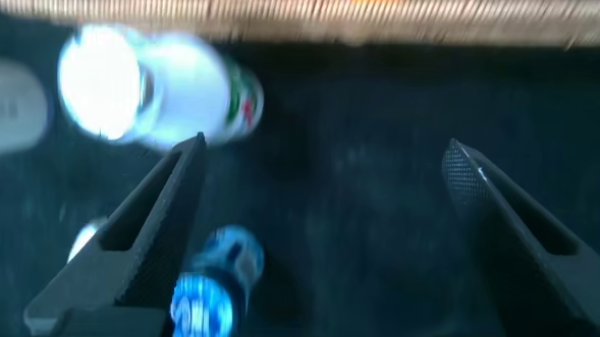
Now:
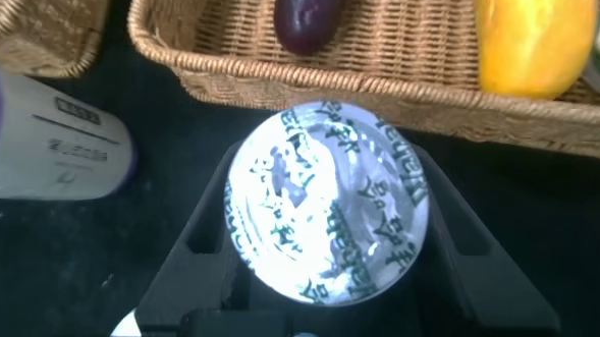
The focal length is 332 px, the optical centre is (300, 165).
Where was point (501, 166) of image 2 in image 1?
[382, 65]
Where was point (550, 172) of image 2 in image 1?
[427, 65]
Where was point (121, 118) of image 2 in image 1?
[27, 65]
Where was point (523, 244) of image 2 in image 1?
[402, 134]
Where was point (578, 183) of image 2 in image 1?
[451, 72]
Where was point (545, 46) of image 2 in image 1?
out of view
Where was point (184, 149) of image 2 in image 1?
hidden
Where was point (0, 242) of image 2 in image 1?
out of view
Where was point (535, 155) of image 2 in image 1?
[413, 50]
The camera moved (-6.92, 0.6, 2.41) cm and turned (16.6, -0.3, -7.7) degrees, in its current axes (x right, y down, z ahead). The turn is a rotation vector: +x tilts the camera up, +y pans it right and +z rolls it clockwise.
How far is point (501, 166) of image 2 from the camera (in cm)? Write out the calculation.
Match in image 1: (382, 65)
Lens distortion: small
With the camera's turn undone = (382, 65) rotated by (-16.6, 0.3, 7.7) degrees = (387, 175)
Parallax in x = 387 - 501 = -114 px
Pixels from centre = 387 - 300 = 87 px
Depth = (focal length * move right - pixels from centre * move ahead) / parallax = (332 * (-6.92) - 87 * 2.41) / (-114) = (-2297.44 - 209.67) / (-114) = -2507.11 / (-114) = 22.0 cm
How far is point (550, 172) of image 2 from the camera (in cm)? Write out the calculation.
Match in image 1: (427, 65)
Lens distortion: small
With the camera's turn undone = (427, 65) rotated by (-16.6, 0.3, 7.7) degrees = (430, 181)
Parallax in x = 430 - 550 = -120 px
Pixels from centre = 430 - 300 = 130 px
Depth = (focal length * move right - pixels from centre * move ahead) / parallax = (332 * (-6.92) - 130 * 2.41) / (-120) = (-2297.44 - 313.3) / (-120) = -2610.74 / (-120) = 21.8 cm
